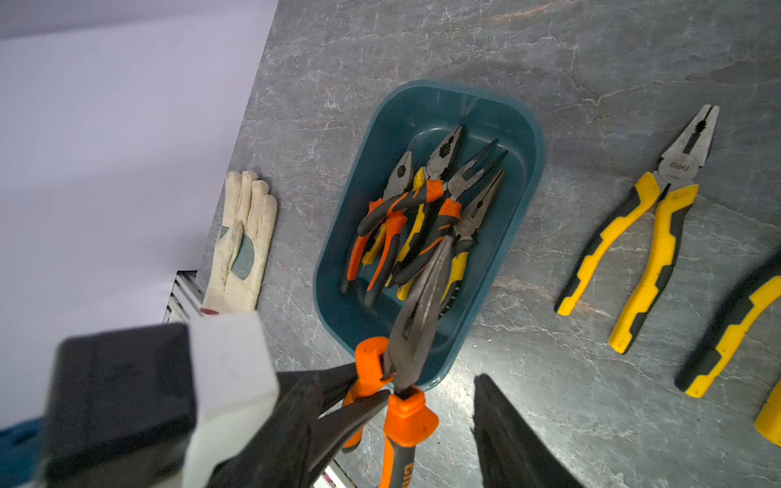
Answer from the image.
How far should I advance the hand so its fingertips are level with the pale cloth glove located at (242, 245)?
Around 343 millimeters.
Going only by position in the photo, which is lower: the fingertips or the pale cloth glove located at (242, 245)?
The fingertips.
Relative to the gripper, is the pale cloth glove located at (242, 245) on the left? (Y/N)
Y.
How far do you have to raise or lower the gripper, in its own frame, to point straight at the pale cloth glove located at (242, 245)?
Down: 129 millimeters.
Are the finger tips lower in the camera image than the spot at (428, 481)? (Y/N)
N.
